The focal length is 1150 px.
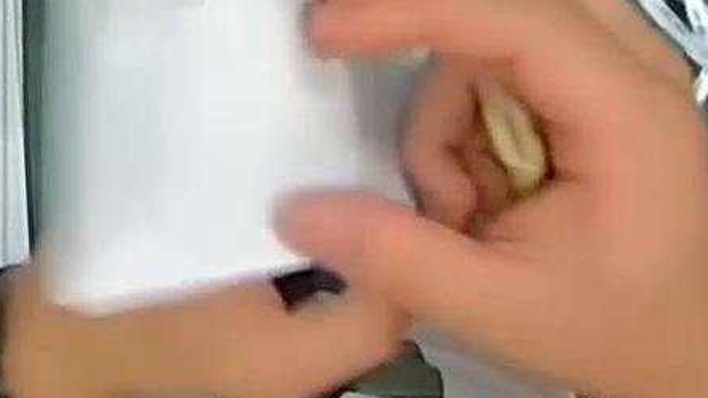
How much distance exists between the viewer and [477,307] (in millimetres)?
274

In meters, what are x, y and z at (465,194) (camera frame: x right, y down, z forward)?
(0.027, -0.001, 0.296)

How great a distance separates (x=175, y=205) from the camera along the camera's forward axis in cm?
23.1

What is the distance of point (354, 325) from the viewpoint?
0.307 metres

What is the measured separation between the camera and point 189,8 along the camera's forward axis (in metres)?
0.231

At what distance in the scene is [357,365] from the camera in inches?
12.27

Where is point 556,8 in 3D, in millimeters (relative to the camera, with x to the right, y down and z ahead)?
(42, -40, 256)

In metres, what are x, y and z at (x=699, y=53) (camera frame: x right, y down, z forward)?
(0.190, -0.080, 0.687)

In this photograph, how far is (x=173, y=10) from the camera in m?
0.228

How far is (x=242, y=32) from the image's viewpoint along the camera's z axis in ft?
0.808

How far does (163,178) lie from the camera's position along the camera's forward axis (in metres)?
0.228

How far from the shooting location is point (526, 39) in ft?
0.828
